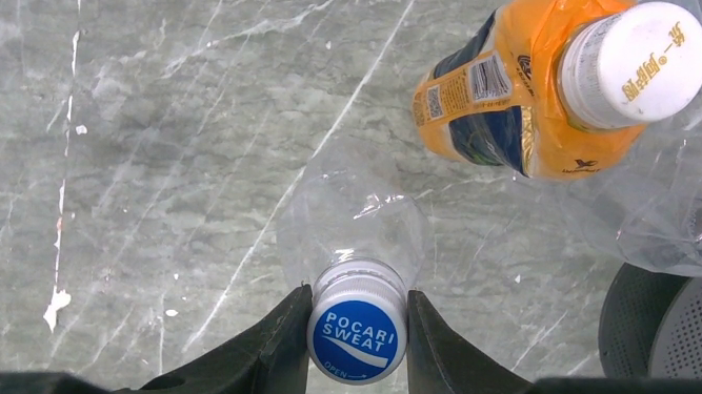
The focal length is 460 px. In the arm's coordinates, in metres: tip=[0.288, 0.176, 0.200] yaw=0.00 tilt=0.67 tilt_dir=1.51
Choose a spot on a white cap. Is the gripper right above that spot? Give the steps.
White cap: at (636, 57)
Spot straight below the gripper: (358, 298)
Gap right in the image ≈ 0.070 m
Gap up in the image ≈ 0.070 m
Image right, in the arm's axes = (cos(yaw), sin(yaw)) = (cos(0.00), sin(0.00)) = (1.000, 0.000)
Image up, in the arm's axes = (-sin(yaw), cos(yaw)) = (0.000, 1.000)
Move = gap right × image right + gap up × image up = 0.070 × (1.000, 0.000) + 0.070 × (0.000, 1.000) = (0.070, 0.070) m
Target = tip + move = (0.288, 0.176) + (0.070, 0.070) = (0.358, 0.246) m
Distance to move = √(0.070² + 0.070²) = 0.099 m
Lined up (within 0.02 m)? 0.099 ≥ 0.02, so no
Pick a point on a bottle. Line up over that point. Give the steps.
Bottle: at (354, 227)
Spot straight below the gripper: (358, 298)
Gap right in the image ≈ -0.002 m
Gap up in the image ≈ 0.018 m
Image right, in the arm's axes = (cos(yaw), sin(yaw)) = (cos(0.00), sin(0.00)) = (1.000, 0.000)
Image up, in the arm's axes = (-sin(yaw), cos(yaw)) = (0.000, 1.000)
Move = gap right × image right + gap up × image up = -0.002 × (1.000, 0.000) + 0.018 × (0.000, 1.000) = (-0.002, 0.018) m
Target = tip + move = (0.288, 0.176) + (-0.002, 0.018) = (0.286, 0.194) m
Distance to move = √((-0.002)² + 0.018²) = 0.018 m
Lined up before the move (within 0.02 m)? 0.018 < 0.02, so yes
